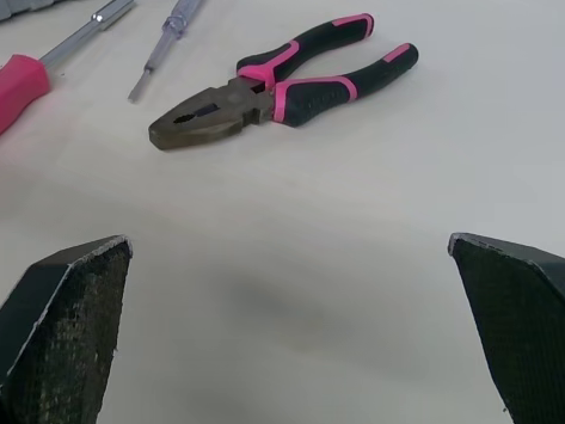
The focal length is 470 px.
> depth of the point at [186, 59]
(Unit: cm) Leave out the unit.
24.4
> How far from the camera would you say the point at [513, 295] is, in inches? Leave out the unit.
3.2
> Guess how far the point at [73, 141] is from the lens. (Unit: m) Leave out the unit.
0.200
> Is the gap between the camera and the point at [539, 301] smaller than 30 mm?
No.
